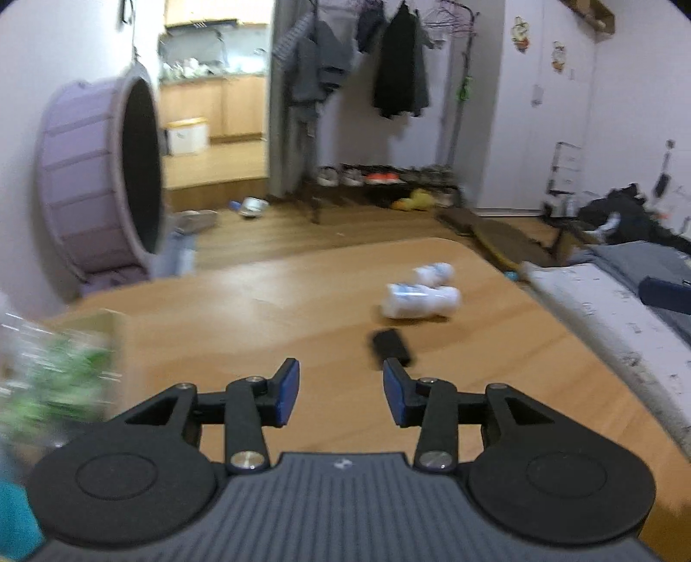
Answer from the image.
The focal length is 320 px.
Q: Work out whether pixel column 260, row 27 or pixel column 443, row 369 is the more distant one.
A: pixel column 260, row 27
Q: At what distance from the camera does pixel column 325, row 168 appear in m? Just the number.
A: 1.80
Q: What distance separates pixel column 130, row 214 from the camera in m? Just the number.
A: 1.31
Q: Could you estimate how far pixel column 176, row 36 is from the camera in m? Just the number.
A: 2.35
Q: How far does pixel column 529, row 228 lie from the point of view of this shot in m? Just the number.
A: 2.04
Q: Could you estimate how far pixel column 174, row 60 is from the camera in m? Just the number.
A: 2.51
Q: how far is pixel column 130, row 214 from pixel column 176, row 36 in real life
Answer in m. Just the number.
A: 2.74
